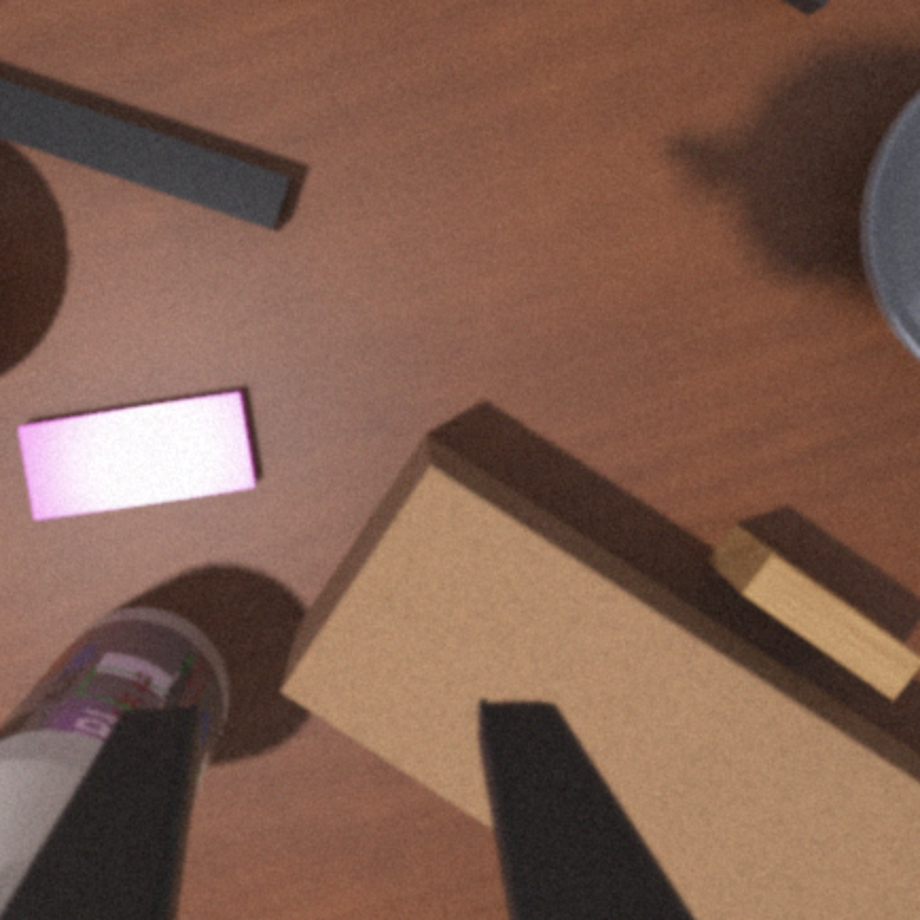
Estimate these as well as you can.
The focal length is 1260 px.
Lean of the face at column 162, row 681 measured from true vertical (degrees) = 0
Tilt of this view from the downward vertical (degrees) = 9
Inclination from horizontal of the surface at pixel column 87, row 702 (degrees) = 90
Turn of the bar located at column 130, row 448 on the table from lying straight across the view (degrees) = 8
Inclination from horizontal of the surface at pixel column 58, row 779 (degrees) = 66
